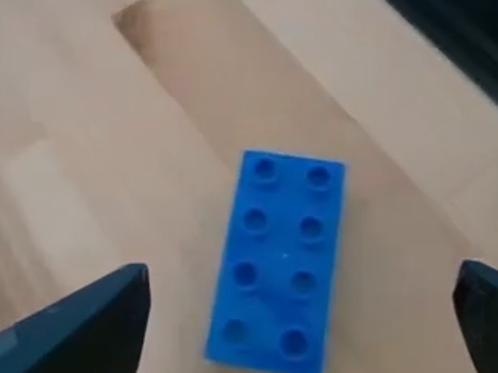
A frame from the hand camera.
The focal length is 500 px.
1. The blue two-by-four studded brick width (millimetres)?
31 millimetres.
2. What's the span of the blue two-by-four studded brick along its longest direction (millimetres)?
62 millimetres.
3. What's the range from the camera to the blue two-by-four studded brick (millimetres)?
134 millimetres.
